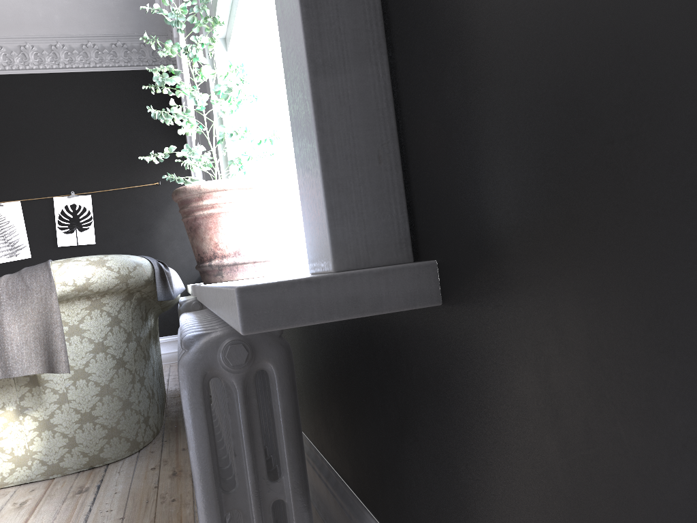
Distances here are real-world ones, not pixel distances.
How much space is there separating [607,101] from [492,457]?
1.59 ft

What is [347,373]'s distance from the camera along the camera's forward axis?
1.48 m

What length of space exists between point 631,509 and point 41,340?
2.99 m

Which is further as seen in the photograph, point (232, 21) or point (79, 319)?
point (79, 319)

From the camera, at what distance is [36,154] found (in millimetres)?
6883

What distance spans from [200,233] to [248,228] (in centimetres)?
17

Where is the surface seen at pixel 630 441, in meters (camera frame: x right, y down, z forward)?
(0.25, 0.15, 0.54)

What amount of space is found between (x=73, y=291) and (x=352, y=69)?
8.41ft

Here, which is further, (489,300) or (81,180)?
(81,180)

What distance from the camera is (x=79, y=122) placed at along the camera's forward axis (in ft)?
23.0

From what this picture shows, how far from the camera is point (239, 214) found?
2.05 m

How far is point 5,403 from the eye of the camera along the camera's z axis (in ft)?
10.1

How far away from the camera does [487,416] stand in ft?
2.62

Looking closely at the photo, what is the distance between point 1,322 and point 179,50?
161 cm

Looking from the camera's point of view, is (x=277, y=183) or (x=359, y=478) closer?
(x=359, y=478)

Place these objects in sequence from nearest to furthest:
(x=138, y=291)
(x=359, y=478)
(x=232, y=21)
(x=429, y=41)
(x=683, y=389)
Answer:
(x=683, y=389), (x=429, y=41), (x=359, y=478), (x=232, y=21), (x=138, y=291)

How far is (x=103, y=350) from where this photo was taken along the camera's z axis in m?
3.30

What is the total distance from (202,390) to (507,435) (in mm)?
724

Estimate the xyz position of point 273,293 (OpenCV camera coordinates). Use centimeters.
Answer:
(-10, 3, 82)

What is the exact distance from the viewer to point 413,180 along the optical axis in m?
0.94

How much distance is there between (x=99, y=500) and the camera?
8.95 feet

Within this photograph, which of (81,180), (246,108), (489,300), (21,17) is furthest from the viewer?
(81,180)

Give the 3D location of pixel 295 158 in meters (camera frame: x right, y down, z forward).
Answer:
(-0.09, -0.21, 1.08)
